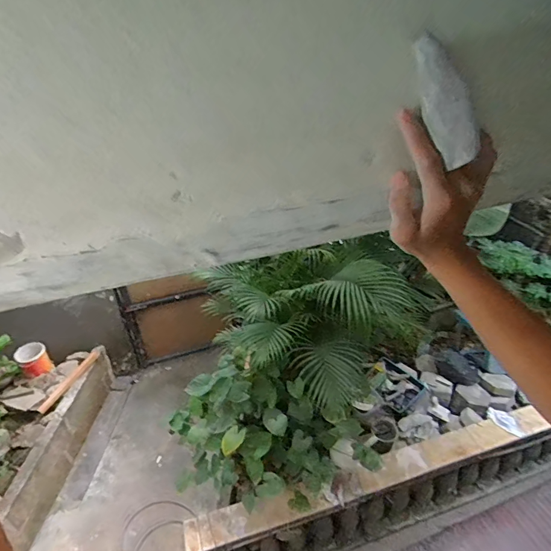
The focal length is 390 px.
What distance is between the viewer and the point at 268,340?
1.736 metres

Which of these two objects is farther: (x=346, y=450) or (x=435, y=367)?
(x=435, y=367)

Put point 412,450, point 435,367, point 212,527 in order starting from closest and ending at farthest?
point 212,527 → point 412,450 → point 435,367

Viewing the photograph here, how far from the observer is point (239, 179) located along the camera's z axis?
12.19 inches

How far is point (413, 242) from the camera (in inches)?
14.55

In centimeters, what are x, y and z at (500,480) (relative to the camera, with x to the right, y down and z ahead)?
(131.8, 120.1, 230.0)

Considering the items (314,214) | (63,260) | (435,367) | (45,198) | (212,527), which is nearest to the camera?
(45,198)

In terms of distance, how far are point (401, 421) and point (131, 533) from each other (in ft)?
5.233

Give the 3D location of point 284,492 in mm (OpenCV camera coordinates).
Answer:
(41, 953, 1724)

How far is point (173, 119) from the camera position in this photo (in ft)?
0.879

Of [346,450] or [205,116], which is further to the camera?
[346,450]

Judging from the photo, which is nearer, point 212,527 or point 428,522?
point 212,527

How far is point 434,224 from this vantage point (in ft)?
1.157

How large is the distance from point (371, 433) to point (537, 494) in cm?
107.4

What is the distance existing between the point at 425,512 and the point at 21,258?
2571mm

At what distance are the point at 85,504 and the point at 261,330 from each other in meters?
1.614

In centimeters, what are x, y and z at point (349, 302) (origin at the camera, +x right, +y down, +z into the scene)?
(28.2, 10.1, 148.3)

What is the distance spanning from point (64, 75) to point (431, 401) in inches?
97.15

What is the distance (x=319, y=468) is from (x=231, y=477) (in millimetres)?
388

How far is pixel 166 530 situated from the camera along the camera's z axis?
2.149 meters

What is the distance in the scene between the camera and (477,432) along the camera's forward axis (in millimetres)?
2059

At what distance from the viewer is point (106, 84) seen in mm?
245

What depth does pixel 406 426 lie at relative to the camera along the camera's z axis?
2161 millimetres
